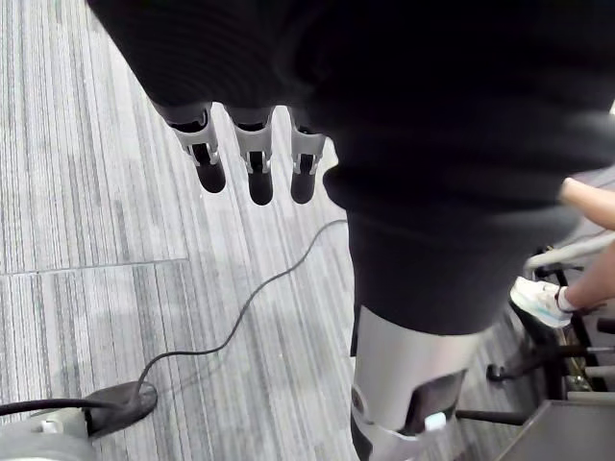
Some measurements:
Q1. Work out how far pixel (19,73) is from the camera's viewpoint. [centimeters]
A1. 58.6 centimeters

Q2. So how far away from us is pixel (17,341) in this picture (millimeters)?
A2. 467 millimeters

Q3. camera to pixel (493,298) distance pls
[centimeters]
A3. 7.1 centimeters

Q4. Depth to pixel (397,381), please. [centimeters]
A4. 9.2 centimeters

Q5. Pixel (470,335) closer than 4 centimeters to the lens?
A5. no

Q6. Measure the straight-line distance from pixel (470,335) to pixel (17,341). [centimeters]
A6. 67.1 centimeters

